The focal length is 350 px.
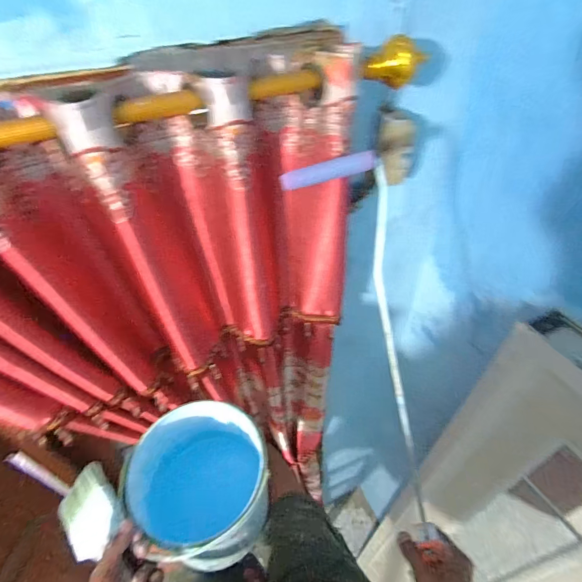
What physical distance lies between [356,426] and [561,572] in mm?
1267

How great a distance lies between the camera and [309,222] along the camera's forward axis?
617 millimetres

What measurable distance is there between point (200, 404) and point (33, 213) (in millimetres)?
329

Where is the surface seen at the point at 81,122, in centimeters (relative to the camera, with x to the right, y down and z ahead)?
(-21.4, -17.2, 36.0)

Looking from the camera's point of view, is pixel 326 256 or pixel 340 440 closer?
pixel 326 256

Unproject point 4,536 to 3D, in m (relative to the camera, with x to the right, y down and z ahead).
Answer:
(-0.657, 0.564, 0.810)

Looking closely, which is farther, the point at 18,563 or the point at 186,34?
the point at 18,563

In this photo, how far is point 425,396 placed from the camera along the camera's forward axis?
3.926 feet

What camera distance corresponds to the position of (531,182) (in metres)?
0.638

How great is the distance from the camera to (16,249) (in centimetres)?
40.3

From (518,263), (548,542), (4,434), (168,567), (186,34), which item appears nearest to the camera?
(186,34)

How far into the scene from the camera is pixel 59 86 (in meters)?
0.427

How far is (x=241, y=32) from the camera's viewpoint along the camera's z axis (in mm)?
466

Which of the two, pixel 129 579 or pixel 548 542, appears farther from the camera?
pixel 548 542

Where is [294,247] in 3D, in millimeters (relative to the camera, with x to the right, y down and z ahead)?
(6, -81, 655)

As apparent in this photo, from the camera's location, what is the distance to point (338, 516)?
2.150 meters

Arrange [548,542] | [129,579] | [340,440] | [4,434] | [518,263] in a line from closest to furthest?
1. [129,579]
2. [518,263]
3. [4,434]
4. [548,542]
5. [340,440]

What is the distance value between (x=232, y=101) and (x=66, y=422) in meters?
0.602

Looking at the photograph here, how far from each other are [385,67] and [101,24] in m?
0.352

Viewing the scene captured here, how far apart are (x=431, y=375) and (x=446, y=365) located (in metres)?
0.092

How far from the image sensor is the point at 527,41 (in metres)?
0.573

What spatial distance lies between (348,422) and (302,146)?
71.44 inches

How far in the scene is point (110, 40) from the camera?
0.427 m
